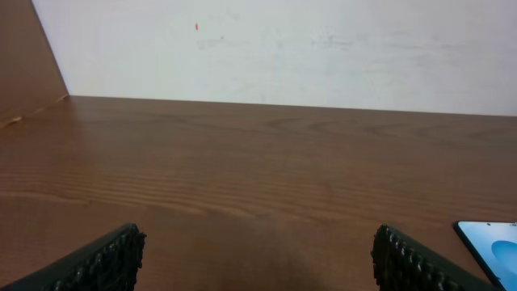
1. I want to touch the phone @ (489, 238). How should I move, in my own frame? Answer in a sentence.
25.2 cm right, 14.4 cm down and 14.2 cm forward to get there.
